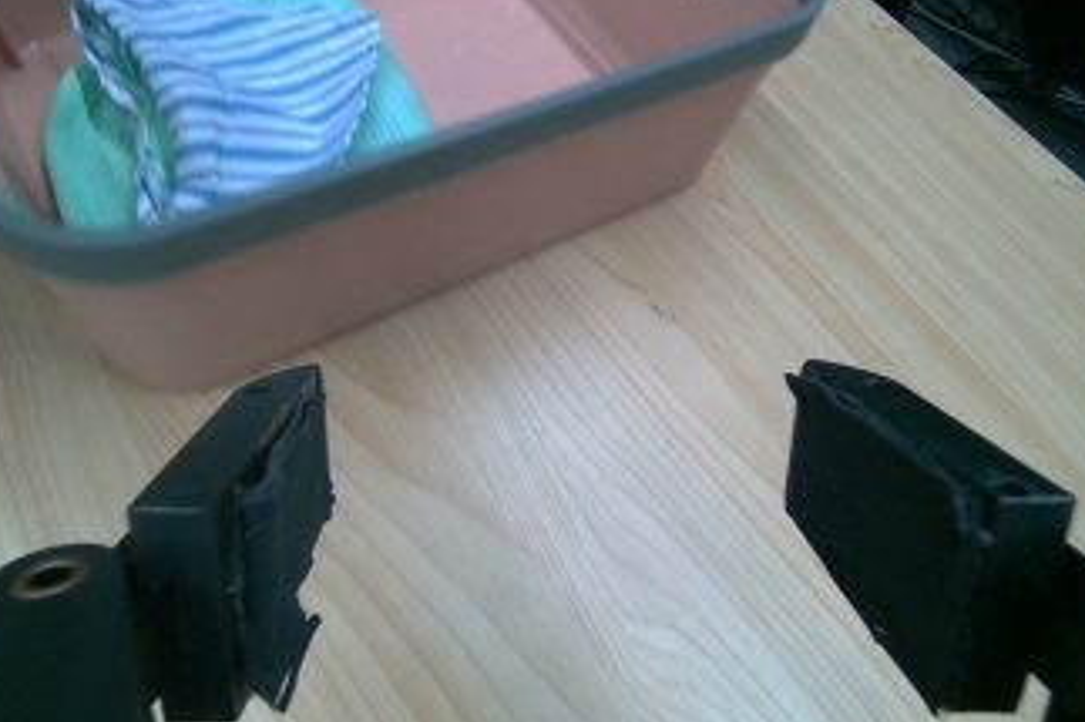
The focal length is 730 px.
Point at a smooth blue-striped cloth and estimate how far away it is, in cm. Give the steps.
Location: (236, 78)
Endpoints: (115, 105), (373, 19)
Size in the image = sqrt((373 - 115)^2 + (105 - 19)^2) = 272 px
Real size: about 9.6 cm
Depth = focal length * real size / size in the image = 730 * 9.6 / 272 = 25.8 cm
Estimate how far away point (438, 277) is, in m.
0.251
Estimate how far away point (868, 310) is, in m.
0.293
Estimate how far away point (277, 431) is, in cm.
8.1
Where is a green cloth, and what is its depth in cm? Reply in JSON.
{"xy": [89, 132], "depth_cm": 26.4}
